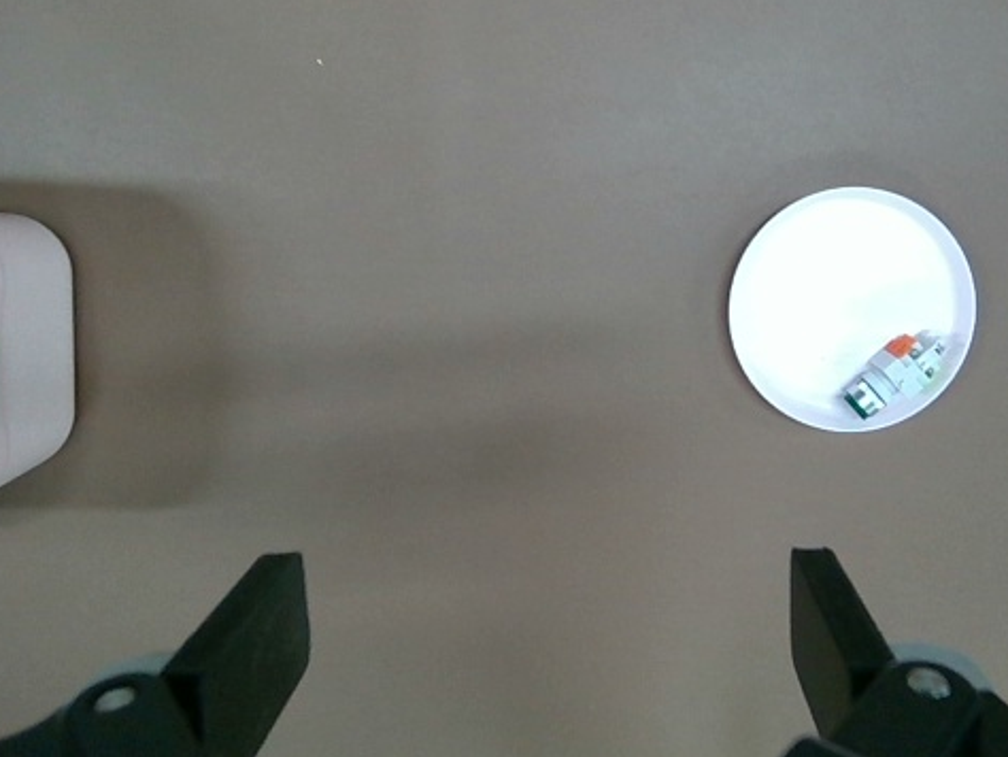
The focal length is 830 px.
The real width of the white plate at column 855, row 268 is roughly 0.18 m.
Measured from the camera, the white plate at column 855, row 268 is 0.62 m away.
